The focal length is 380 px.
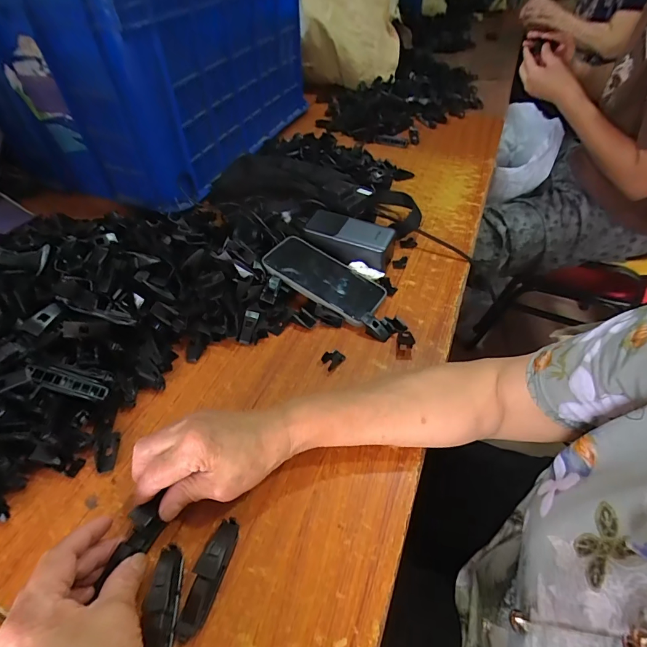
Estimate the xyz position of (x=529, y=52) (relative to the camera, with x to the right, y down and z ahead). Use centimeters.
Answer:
(48.7, -63.9, 90.2)

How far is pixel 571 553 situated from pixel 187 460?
0.26 m

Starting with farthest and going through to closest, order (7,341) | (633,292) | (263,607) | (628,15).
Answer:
(628,15)
(633,292)
(7,341)
(263,607)

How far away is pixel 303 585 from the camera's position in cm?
29.7

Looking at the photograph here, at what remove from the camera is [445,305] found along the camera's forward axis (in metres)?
0.52

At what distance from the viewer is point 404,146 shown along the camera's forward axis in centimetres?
89.8

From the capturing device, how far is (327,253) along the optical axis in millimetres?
546

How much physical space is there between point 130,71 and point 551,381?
2.029 ft

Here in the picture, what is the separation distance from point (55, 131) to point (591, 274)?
3.797ft

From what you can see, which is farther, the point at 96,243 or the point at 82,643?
the point at 96,243

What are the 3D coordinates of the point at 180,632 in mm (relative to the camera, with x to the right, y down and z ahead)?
(-102, 220, 271)

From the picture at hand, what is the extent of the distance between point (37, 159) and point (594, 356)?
2.881 feet

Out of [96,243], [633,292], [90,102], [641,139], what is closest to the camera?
[96,243]

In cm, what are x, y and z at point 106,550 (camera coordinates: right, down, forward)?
(-16.8, 17.5, 29.5)

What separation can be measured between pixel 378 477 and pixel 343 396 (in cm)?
8.1

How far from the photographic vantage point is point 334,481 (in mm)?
352

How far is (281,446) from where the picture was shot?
1.052 feet

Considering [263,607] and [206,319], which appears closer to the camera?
[263,607]

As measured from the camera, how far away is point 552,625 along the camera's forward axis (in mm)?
221

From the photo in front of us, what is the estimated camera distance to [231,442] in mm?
304

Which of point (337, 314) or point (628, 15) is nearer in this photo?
point (337, 314)

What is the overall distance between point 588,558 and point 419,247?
0.47 m

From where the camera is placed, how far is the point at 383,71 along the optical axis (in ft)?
3.74
